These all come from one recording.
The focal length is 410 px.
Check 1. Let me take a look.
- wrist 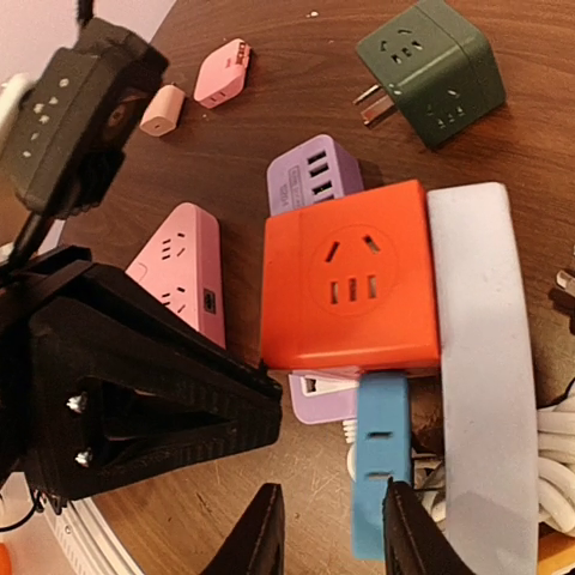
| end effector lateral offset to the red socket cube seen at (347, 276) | 0.5 centimetres right |
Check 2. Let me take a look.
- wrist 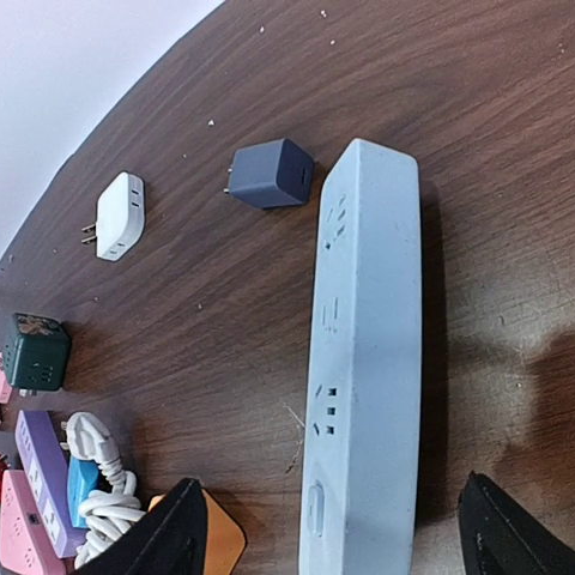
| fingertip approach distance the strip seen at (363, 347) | 4.3 centimetres |
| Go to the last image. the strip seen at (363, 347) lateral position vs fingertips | 0.9 centimetres right |
